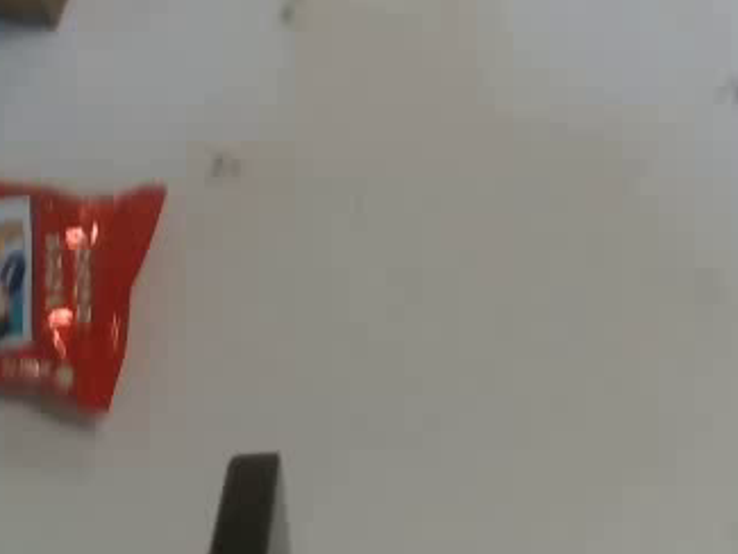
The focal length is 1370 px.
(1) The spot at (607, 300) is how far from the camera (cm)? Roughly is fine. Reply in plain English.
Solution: The spot at (607, 300) is at a depth of 50 centimetres.
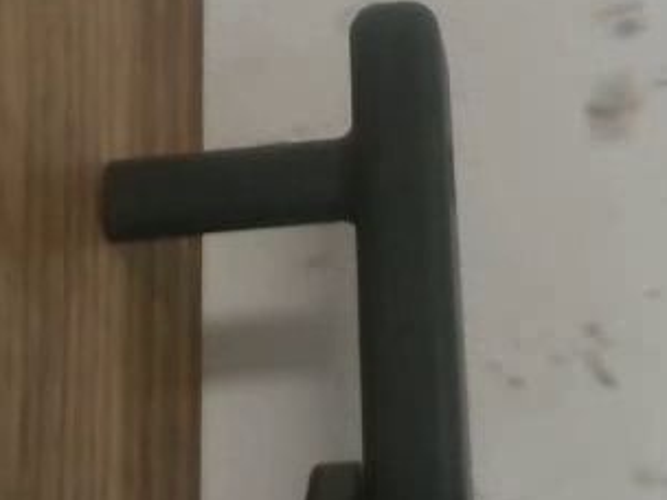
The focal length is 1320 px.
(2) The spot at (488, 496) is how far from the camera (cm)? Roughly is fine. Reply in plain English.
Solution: The spot at (488, 496) is at a depth of 25 centimetres.
